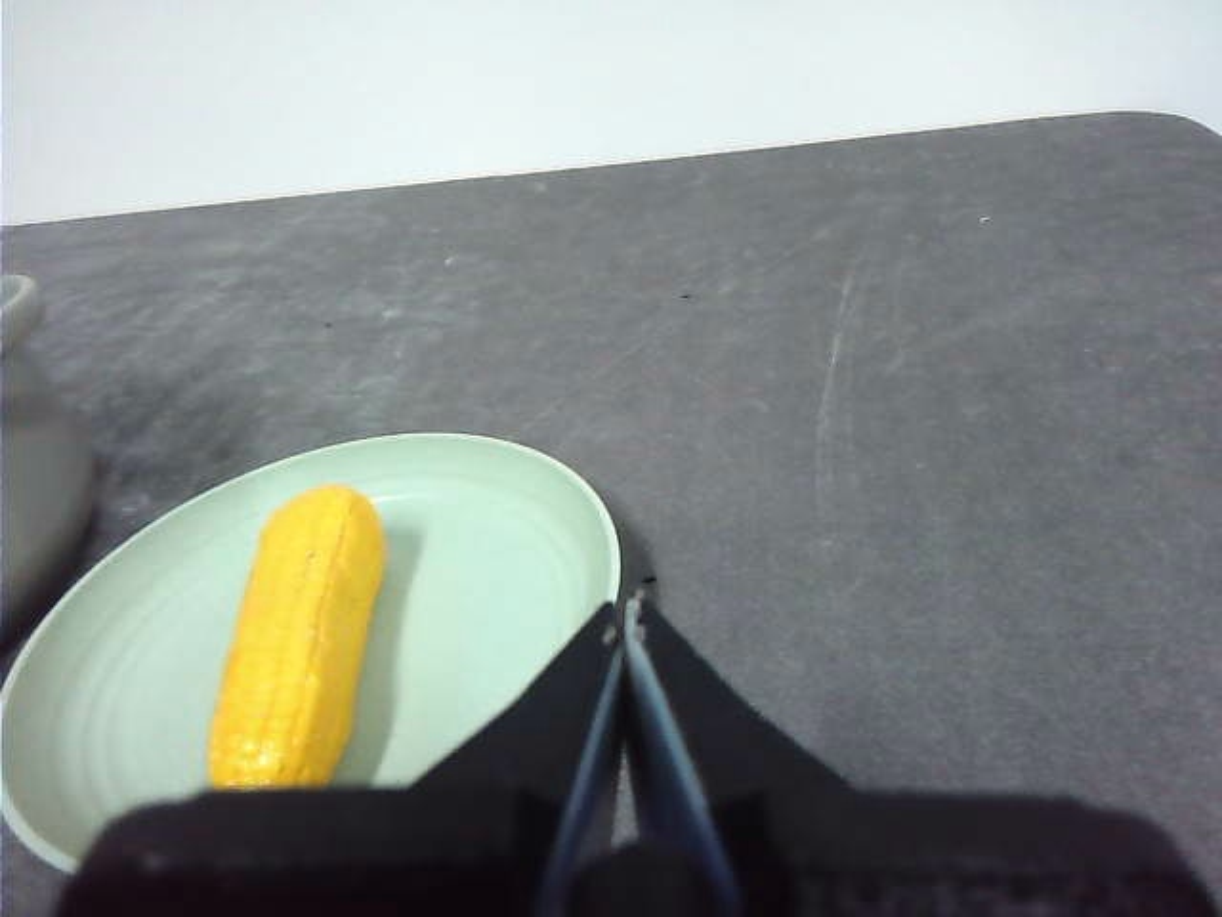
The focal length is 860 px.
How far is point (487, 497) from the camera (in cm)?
34.9
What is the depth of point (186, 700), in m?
0.288
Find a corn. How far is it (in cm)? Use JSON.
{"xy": [281, 721], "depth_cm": 23.4}
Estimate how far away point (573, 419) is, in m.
0.412
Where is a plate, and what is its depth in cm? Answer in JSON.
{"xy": [503, 549], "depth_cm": 32.8}
